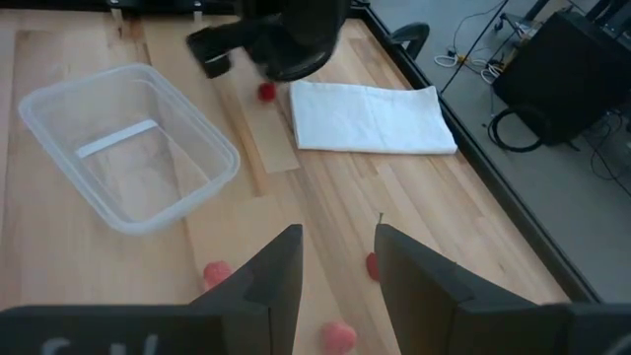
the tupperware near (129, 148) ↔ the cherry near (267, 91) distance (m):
0.182
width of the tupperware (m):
0.127
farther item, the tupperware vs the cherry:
cherry
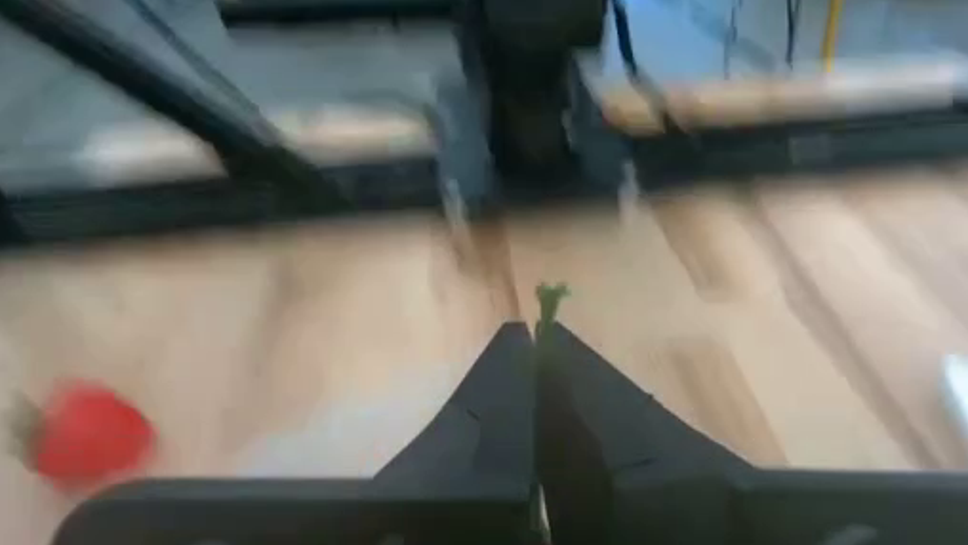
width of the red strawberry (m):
0.043
